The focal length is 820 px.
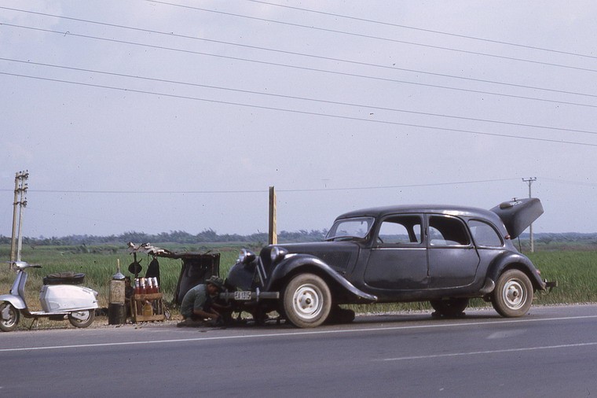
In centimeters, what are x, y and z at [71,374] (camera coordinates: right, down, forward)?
(-214, 165, 776)

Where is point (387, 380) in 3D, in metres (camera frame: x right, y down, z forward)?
(0.79, 1.60, 7.29)

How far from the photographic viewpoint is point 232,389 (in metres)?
6.84

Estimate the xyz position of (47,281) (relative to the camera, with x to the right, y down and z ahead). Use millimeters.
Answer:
(-4159, 1373, 13641)

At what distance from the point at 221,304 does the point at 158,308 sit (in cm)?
184

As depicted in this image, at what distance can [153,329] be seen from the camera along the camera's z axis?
12.4 m

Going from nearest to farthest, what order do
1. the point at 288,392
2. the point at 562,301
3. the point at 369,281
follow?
the point at 288,392 < the point at 369,281 < the point at 562,301

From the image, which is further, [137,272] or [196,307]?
[137,272]

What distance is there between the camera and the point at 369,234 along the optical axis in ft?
42.7

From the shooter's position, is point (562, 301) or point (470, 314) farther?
point (562, 301)

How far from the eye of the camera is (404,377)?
7.47 meters

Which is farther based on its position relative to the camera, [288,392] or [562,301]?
[562,301]

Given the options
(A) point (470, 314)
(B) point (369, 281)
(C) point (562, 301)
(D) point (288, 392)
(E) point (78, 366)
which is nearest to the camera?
(D) point (288, 392)

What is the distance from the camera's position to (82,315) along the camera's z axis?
44.3 feet

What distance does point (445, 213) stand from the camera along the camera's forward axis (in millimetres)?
13602

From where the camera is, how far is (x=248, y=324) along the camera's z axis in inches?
523

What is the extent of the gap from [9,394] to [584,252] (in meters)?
70.3

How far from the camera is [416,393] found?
6.64m

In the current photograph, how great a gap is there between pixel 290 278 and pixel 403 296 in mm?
1887

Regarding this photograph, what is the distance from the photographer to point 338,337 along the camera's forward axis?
1075 centimetres

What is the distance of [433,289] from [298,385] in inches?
250

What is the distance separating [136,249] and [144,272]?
15265mm

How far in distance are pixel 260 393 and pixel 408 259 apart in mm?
6634
